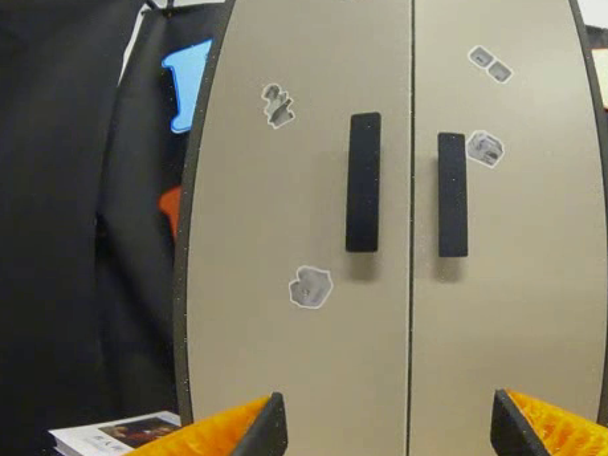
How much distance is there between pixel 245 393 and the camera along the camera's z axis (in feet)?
1.199

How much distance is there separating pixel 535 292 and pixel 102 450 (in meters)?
0.625

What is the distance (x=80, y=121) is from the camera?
91.5 centimetres

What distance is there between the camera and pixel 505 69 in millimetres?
377

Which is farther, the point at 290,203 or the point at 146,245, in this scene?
the point at 146,245

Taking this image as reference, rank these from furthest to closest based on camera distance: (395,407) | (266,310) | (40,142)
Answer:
1. (40,142)
2. (266,310)
3. (395,407)

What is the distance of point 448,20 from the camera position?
38.5 centimetres

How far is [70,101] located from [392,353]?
961 mm

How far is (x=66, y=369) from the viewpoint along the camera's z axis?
0.799 meters

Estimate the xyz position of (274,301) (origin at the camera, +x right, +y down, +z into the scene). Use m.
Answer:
(-0.027, 0.074, 0.372)

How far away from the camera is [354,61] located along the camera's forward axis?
0.387 meters

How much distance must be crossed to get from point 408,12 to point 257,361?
0.416m

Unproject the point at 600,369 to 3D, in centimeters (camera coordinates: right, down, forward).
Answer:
(28.6, 16.8, 32.5)

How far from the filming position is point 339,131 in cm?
37.9

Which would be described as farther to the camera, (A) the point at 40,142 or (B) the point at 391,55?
(A) the point at 40,142

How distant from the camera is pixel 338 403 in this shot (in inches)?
13.23

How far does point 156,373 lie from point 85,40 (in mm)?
963

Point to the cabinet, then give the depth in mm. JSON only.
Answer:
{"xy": [395, 218], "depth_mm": 351}
